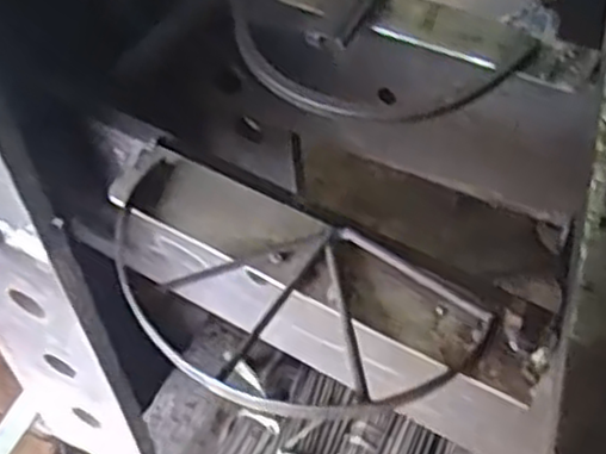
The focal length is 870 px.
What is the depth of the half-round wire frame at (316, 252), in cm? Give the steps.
Edge pixels: (113, 184), (490, 345)
Actual size: about 22.6 cm
Apparent size = sqrt((490 - 113)^2 + (345 - 184)^2) = 410 px
Depth = focal length * actual size / apparent size = 870 * 22.6 / 410 = 48.0 cm
